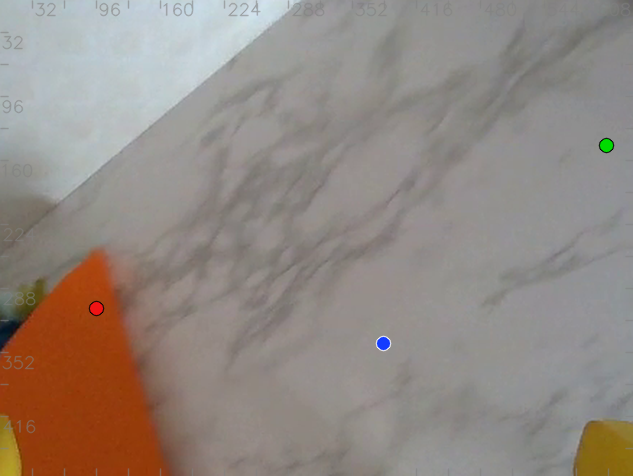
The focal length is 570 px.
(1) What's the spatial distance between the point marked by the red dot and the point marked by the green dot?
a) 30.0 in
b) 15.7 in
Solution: b
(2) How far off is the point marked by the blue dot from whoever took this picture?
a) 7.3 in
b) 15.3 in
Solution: b
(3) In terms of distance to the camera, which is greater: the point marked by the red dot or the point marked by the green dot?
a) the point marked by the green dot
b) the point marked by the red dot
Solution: b
